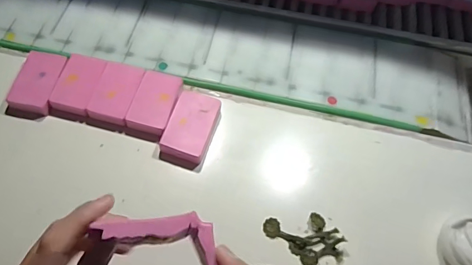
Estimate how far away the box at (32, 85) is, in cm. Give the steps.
Opposite edges: (46, 52), (22, 117)
Physical size ≈ 7.6 cm
Apparent size = √((46 - 22)² + (117 - 52)²) = 69 px
Focal length ≈ 410 px
Depth = focal length × physical size / apparent size = 410 × 7.6 / 69 = 45.2 cm
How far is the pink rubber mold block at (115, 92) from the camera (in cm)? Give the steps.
Opposite edges: (125, 64), (101, 126)
Physical size ≈ 7.2 cm
Apparent size = √((125 - 101)² + (126 - 64)²) = 66 px
Depth = focal length × physical size / apparent size = 410 × 7.2 / 66 = 44.7 cm
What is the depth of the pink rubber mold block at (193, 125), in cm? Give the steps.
Opposite edges: (204, 93), (175, 164)
Physical size ≈ 7.9 cm
Apparent size = √((204 - 175)² + (164 - 93)²) = 77 px
Depth = focal length × physical size / apparent size = 410 × 7.9 / 77 = 42.1 cm
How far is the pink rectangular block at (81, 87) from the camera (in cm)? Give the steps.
Opposite edges: (87, 56), (63, 117)
Physical size ≈ 7.2 cm
Apparent size = √((87 - 63)² + (117 - 56)²) = 66 px
Depth = focal length × physical size / apparent size = 410 × 7.2 / 66 = 44.7 cm
